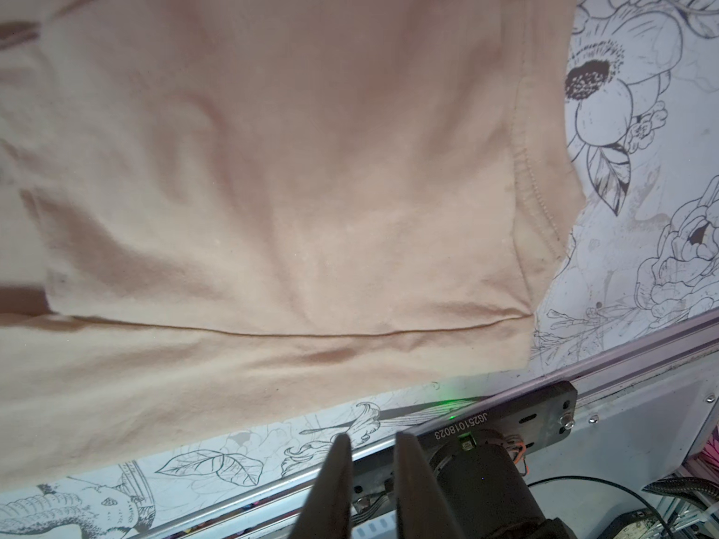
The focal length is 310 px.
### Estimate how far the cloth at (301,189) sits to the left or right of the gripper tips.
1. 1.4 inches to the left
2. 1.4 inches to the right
1

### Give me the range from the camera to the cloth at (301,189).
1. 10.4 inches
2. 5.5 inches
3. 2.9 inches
2

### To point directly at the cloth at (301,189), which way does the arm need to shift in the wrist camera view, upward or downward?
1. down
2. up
2

